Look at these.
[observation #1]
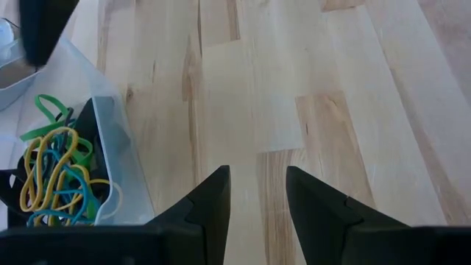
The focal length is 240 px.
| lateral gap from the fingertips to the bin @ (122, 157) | left by 4.9 in |
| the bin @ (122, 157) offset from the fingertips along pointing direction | 4.5 in |
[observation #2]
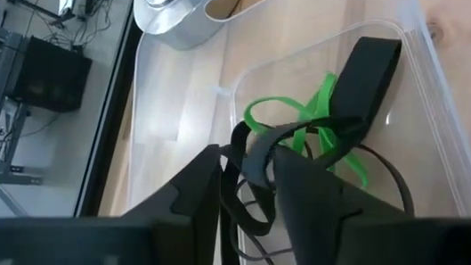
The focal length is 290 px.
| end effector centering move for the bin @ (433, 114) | right by 3.6 in and up by 0.2 in |
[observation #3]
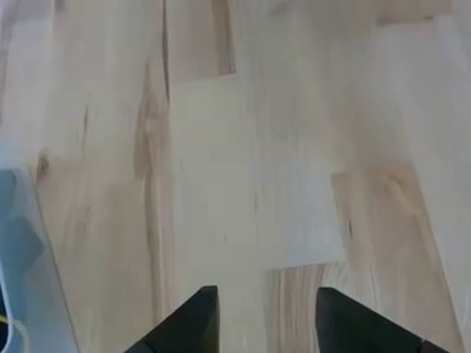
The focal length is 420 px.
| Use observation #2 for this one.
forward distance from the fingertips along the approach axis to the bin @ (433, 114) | 1.3 in |
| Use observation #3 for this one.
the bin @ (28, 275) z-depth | 9.2 in |
